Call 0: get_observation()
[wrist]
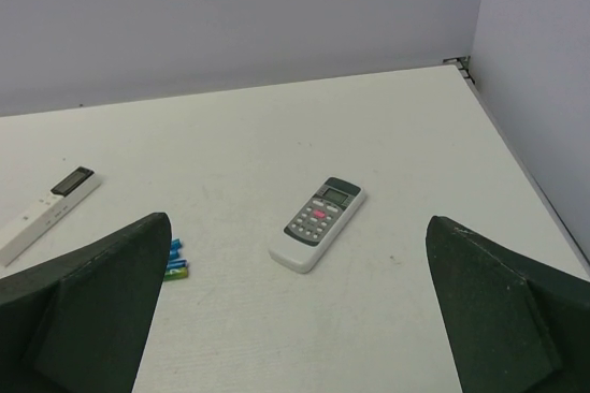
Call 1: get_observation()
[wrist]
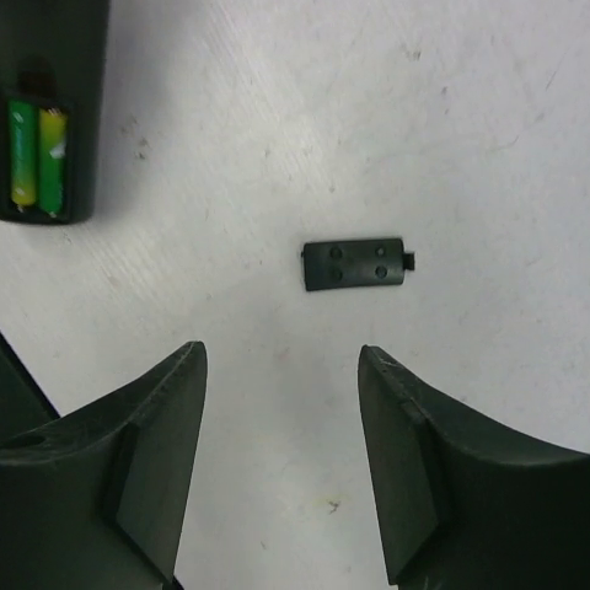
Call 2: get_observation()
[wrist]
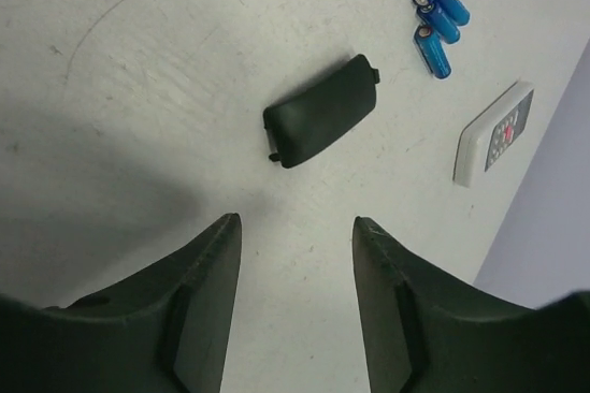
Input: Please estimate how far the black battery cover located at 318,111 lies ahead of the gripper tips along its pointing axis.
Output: 42 mm.
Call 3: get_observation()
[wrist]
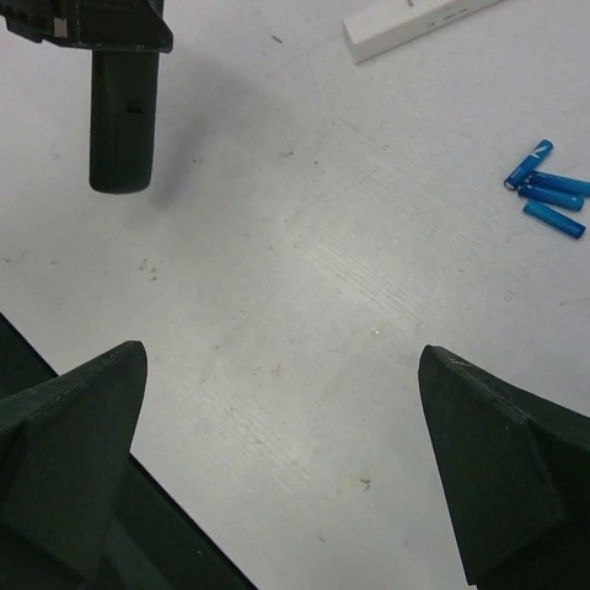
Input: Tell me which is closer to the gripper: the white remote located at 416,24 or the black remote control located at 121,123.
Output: The black remote control.
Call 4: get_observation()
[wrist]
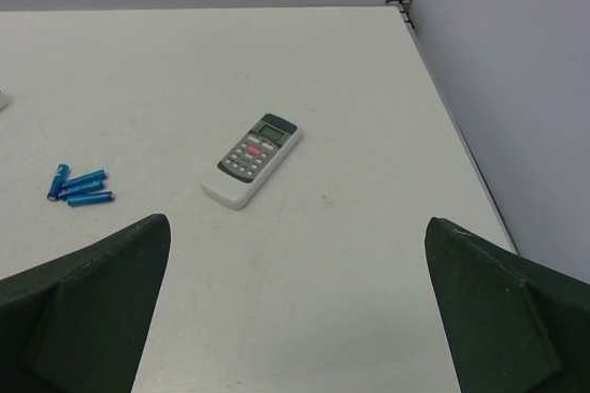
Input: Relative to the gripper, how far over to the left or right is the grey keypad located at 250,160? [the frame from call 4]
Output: Left 55 mm.
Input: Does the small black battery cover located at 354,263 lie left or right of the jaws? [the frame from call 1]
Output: Right.
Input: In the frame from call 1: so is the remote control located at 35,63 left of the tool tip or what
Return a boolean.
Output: True
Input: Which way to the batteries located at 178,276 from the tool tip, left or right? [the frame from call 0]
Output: Left.
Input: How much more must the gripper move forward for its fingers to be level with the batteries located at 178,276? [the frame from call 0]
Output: 124 mm.
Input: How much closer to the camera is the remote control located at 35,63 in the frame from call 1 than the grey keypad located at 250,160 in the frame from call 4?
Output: 284 mm.
